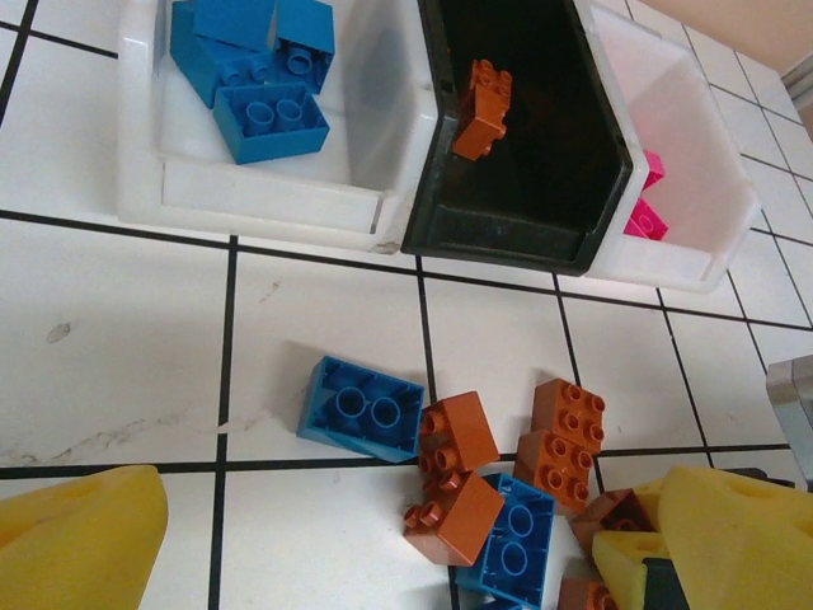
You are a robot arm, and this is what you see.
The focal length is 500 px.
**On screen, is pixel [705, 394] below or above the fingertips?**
Above

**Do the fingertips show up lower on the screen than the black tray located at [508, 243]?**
Yes

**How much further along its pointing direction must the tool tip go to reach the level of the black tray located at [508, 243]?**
18 cm

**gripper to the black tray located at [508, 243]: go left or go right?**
Right

